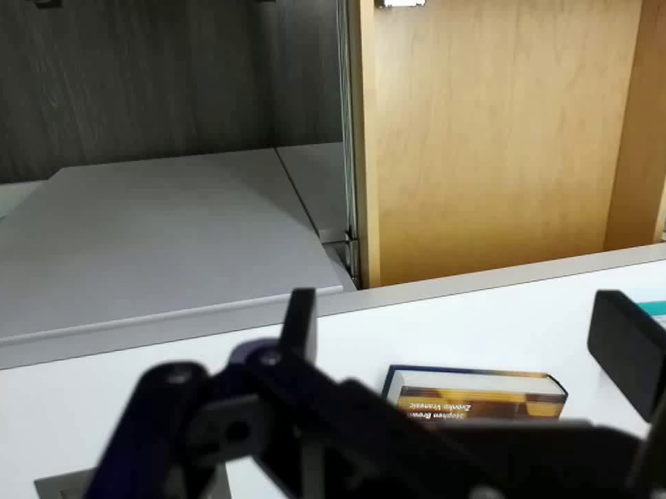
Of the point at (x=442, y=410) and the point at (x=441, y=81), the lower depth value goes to the point at (x=442, y=410).
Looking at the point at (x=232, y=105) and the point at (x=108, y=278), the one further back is the point at (x=232, y=105).
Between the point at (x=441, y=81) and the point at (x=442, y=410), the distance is thirty-six centimetres.
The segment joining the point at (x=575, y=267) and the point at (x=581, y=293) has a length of three centimetres.
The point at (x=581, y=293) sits fifty-three centimetres from the camera.
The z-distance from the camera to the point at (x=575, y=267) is fifty-three centimetres.
